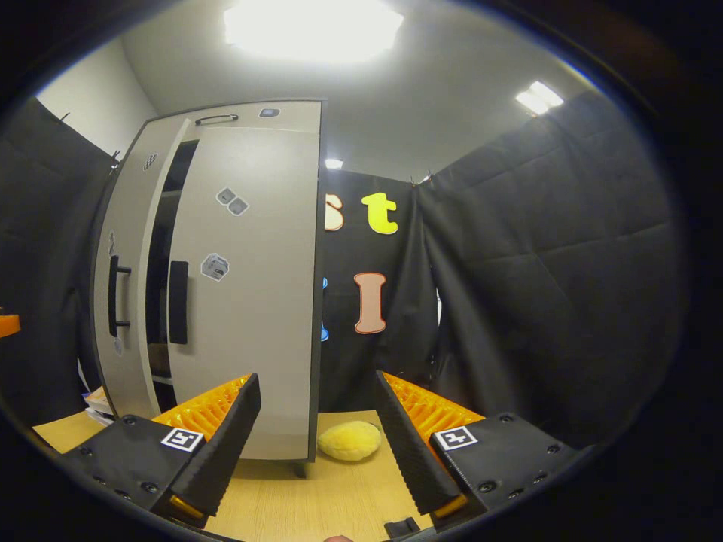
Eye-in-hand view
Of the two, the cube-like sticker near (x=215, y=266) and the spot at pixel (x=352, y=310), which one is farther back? the spot at pixel (x=352, y=310)
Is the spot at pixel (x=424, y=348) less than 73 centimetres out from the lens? no
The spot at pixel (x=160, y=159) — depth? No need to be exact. 36 centimetres
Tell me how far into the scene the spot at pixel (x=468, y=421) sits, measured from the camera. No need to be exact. 8 centimetres
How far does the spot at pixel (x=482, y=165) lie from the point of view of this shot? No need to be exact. 91 centimetres
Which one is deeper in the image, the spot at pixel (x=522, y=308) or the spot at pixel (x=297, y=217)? the spot at pixel (x=522, y=308)
